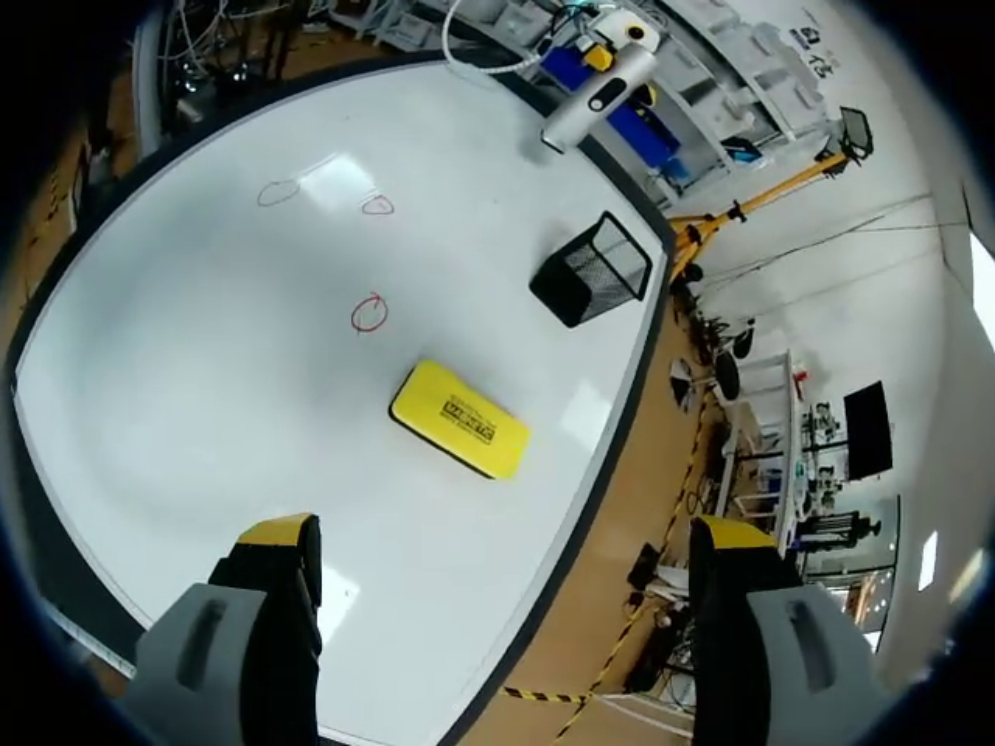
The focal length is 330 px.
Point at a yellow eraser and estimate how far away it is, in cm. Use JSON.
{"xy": [432, 404], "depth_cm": 23.1}
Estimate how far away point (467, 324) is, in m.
0.29
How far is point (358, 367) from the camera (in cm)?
23.3
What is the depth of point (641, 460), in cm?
157.9
